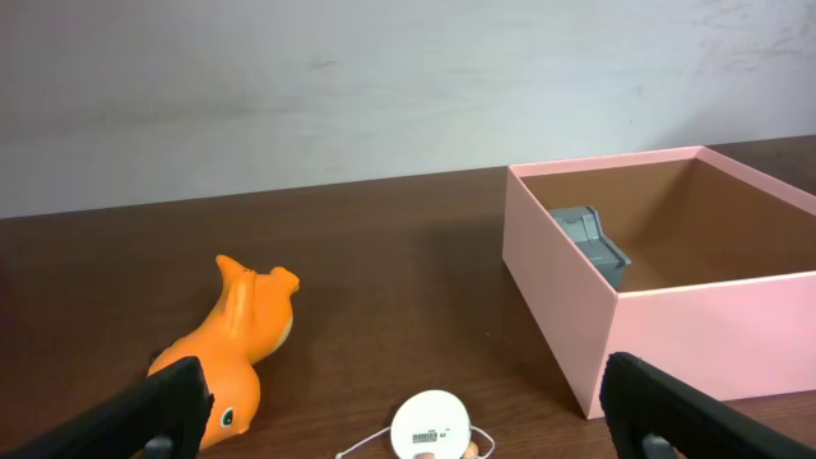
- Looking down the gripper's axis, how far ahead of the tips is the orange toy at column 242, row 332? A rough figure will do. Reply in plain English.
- Measured along the approach axis, the fingertips are short of the orange toy at column 242, row 332 by 15 cm.
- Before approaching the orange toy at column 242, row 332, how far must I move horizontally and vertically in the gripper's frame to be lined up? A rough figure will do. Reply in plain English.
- To center the orange toy at column 242, row 332 on the tool axis, the gripper moves 11 cm left and 11 cm down.
